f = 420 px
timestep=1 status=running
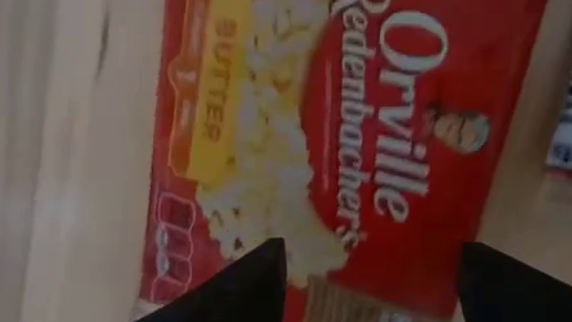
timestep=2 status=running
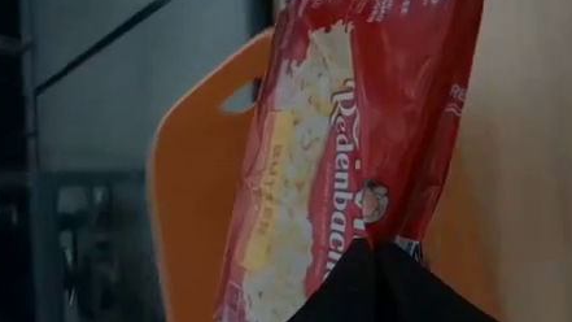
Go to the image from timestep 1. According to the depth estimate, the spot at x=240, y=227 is 0.123 m from the camera.
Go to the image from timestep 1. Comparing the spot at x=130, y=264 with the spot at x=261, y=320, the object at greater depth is the spot at x=130, y=264.
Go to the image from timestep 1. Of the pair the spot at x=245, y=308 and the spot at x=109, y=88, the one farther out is the spot at x=109, y=88.
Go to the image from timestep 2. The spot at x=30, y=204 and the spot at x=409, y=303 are 2.514 m apart.
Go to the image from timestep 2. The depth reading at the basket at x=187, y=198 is 0.306 m.
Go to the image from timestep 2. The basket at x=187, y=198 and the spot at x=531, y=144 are 0.227 m apart.
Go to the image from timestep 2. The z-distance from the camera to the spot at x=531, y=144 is 0.227 m.
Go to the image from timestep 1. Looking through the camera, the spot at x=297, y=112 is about 0.112 m away.
